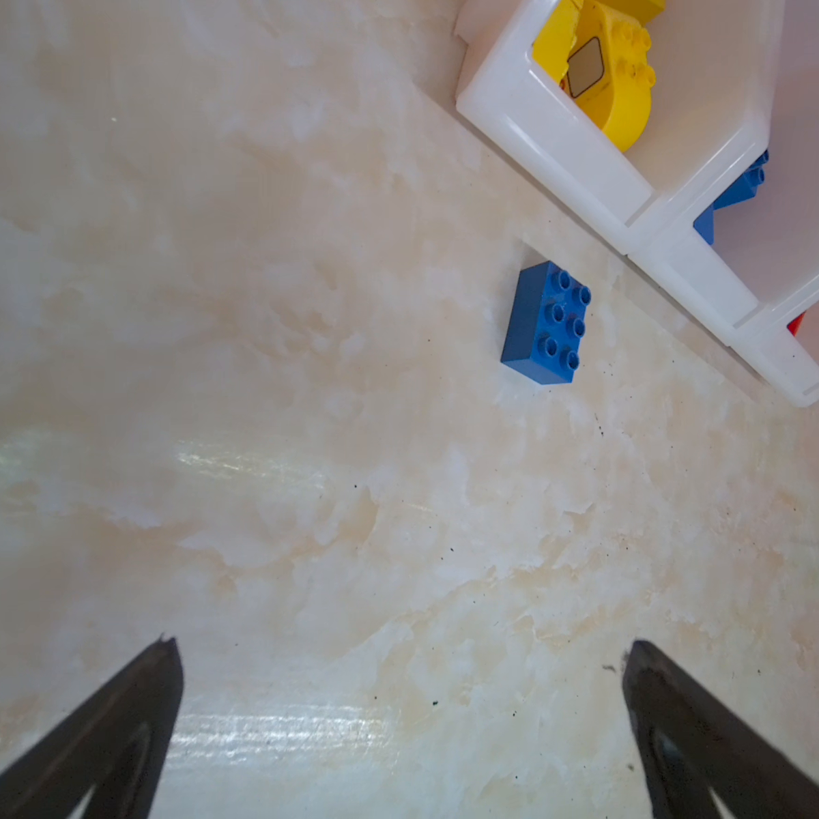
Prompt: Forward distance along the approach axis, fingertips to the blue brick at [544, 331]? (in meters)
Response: approximately 0.146 meters

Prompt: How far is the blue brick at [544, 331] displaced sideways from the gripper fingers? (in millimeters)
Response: right by 70 millimeters

